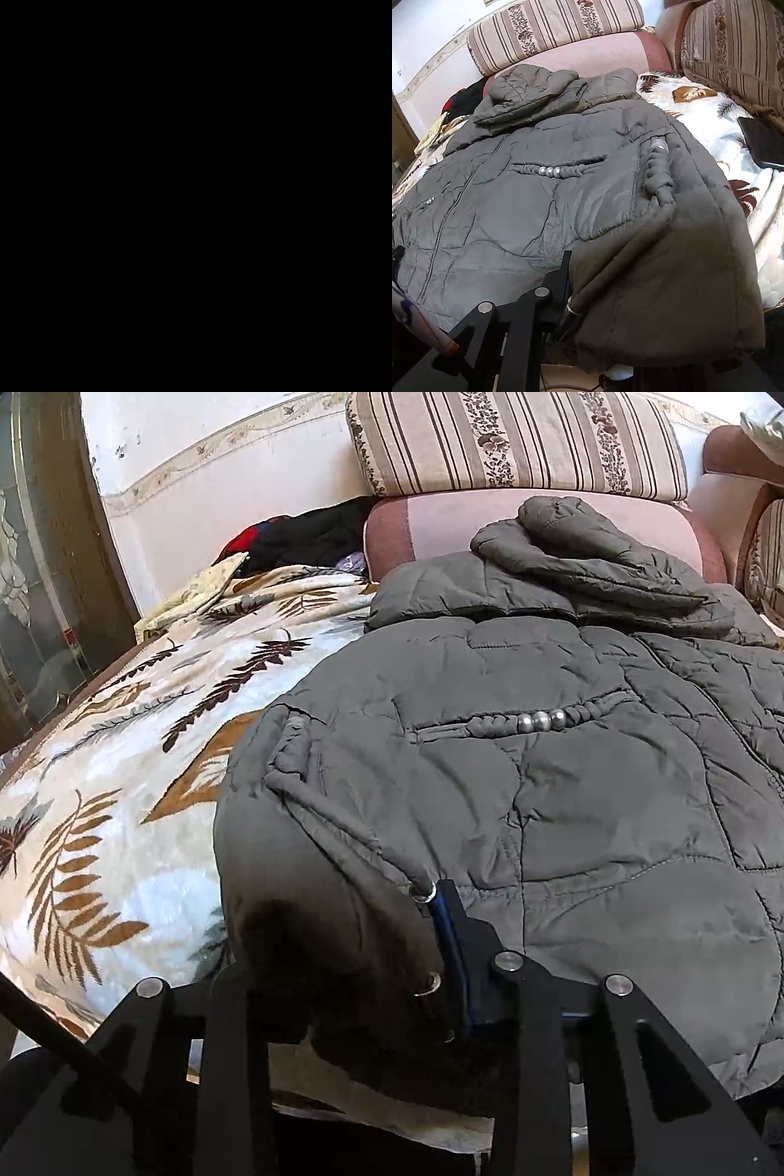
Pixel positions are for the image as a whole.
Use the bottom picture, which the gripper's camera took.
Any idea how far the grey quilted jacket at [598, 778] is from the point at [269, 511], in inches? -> Around 43.9in, point to point.
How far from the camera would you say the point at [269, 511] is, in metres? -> About 0.808m.
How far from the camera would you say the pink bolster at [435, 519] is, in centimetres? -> The pink bolster at [435, 519] sits about 58.3cm away.
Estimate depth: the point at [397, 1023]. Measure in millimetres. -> About 83mm.
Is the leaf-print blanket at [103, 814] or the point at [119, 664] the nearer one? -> Pretty sure it's the leaf-print blanket at [103, 814].
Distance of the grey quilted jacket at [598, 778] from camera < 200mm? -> yep
